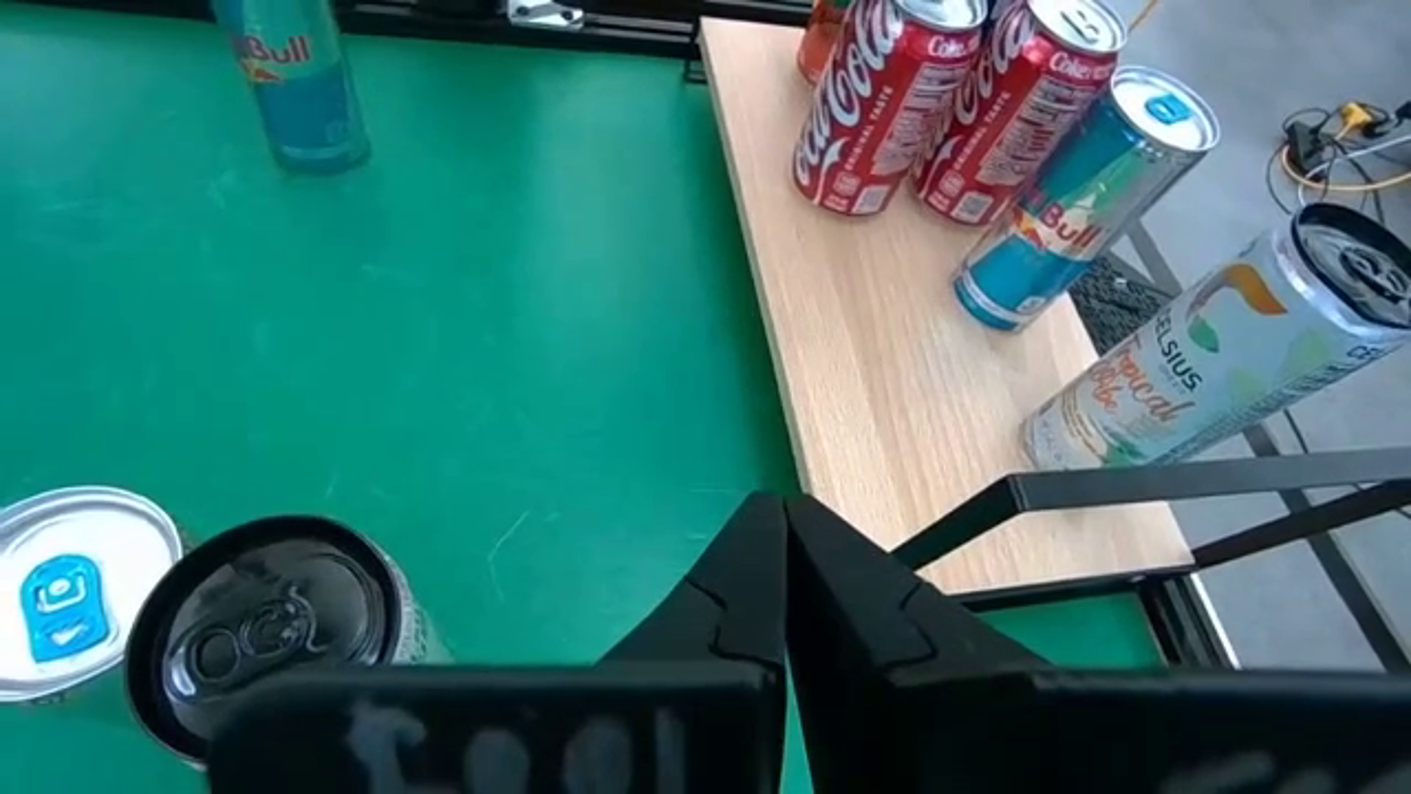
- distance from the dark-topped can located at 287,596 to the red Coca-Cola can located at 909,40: 33 cm
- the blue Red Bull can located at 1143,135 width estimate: 5 cm
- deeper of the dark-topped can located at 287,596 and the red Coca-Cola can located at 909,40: the red Coca-Cola can
